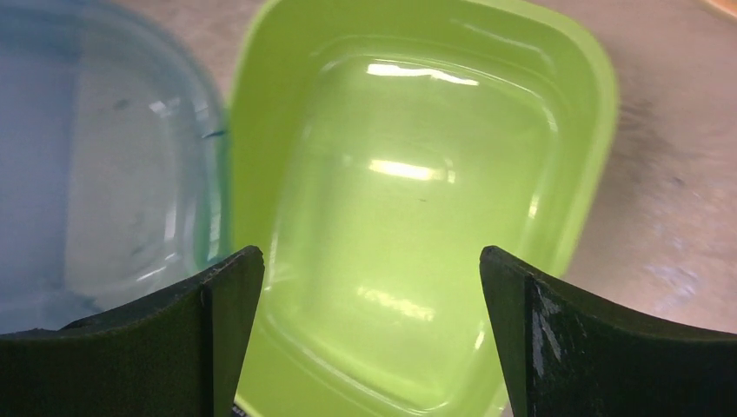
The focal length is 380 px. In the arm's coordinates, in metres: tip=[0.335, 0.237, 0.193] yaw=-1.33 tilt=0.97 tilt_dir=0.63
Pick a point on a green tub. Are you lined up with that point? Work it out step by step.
Green tub: at (426, 109)
Where the gripper would land if lowered straight down: (479, 227)
Offset right in the image ≈ -0.043 m
Offset up in the image ≈ 0.100 m
Image right, in the arm's axes = (cos(yaw), sin(yaw)) = (cos(-1.33), sin(-1.33)) = (0.238, -0.971)
Image up, in the arm's axes = (-sin(yaw), cos(yaw)) = (0.971, 0.238)
Move = offset right × image right + offset up × image up = -0.043 × (0.238, -0.971) + 0.100 × (0.971, 0.238) = (0.087, 0.066) m
Target = tip + move = (0.335, 0.237) + (0.087, 0.066) = (0.422, 0.303) m
Length of the move = √(0.087² + 0.066²) = 0.109 m
Lined up (within 0.02 m)? 0.109 ≥ 0.02, so no
